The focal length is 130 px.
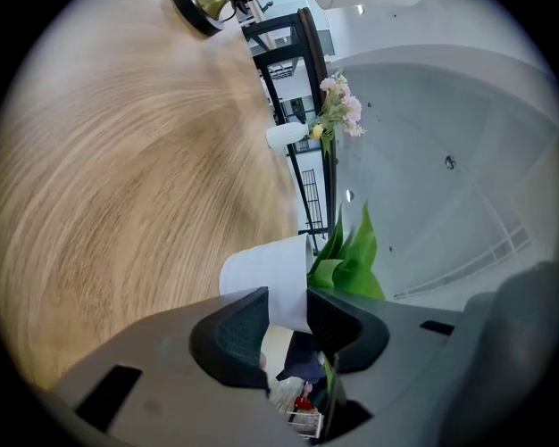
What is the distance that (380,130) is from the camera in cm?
299.5

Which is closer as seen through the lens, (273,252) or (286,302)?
(286,302)

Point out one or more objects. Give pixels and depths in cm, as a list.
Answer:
- white pot (269,284): 10.8 cm

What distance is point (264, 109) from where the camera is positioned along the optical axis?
0.379 m

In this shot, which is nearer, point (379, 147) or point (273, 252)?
point (273, 252)

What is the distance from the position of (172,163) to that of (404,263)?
5135mm

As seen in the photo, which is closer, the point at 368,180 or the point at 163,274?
the point at 163,274

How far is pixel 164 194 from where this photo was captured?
0.291 ft

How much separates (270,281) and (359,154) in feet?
21.581

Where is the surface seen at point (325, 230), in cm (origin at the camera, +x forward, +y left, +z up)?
(136.7, -48.2, -7.6)

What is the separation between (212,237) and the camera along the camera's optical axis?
136 mm

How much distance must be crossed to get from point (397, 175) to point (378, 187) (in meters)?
1.248

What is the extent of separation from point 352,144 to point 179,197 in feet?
23.418

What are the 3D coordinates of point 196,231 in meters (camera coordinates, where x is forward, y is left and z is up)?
(0.118, 0.079, -0.008)

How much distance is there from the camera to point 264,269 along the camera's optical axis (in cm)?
11.6

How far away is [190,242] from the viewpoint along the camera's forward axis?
11.0 centimetres

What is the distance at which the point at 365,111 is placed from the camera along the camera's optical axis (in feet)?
10.691

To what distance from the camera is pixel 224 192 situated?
0.165 metres
